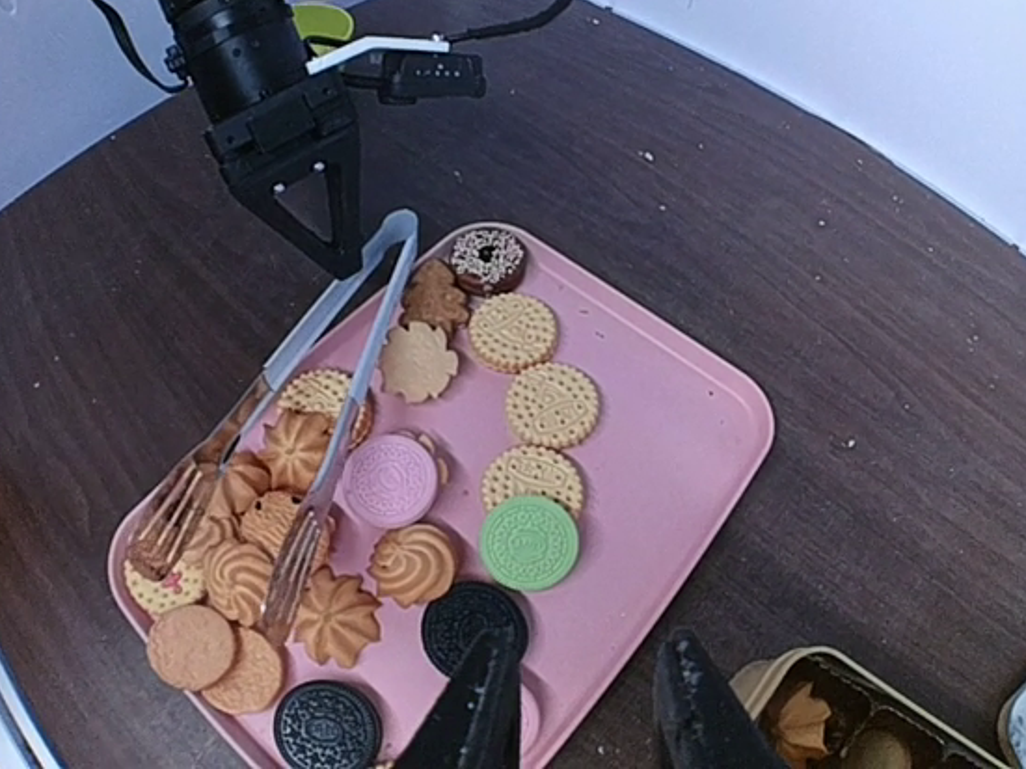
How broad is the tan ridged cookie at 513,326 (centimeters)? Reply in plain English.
My estimate is 4.7 centimetres.

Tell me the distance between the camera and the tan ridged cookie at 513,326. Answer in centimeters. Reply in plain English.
Roughly 34.0 centimetres.

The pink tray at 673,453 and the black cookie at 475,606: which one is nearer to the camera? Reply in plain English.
The nearer one is the black cookie.

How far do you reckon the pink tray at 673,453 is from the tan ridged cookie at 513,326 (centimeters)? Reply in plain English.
Best guess: 10.8 centimetres.

